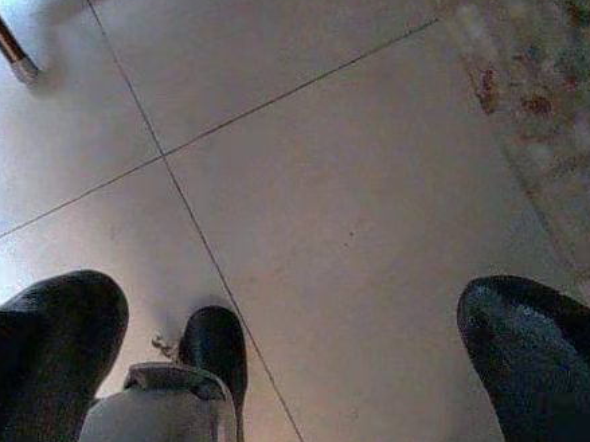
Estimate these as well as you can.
**From the camera's point of view, is the surface at (x=523, y=344) or the surface at (x=258, y=331) farther away? Reply in plain English.**
Given the surface at (x=258, y=331) and the surface at (x=523, y=344), the farther one from the lens is the surface at (x=258, y=331).

**What's the depth to the surface at (x=79, y=195)? Reply in plain English.**
The depth of the surface at (x=79, y=195) is 605 mm.

**What depth does the camera see the surface at (x=85, y=121) at? Reply in plain English.**
The camera sees the surface at (x=85, y=121) at a depth of 607 mm.

**Need depth of the surface at (x=110, y=8) from the camera. Reply in plain English.**
The surface at (x=110, y=8) has a depth from the camera of 609 mm.

**How much distance separates the camera from the surface at (x=101, y=102)? Reply in plain English.**
The surface at (x=101, y=102) sits 608 mm from the camera.

**Find the depth of the surface at (x=238, y=347). Reply in plain English.**
The surface at (x=238, y=347) sits 587 mm from the camera.

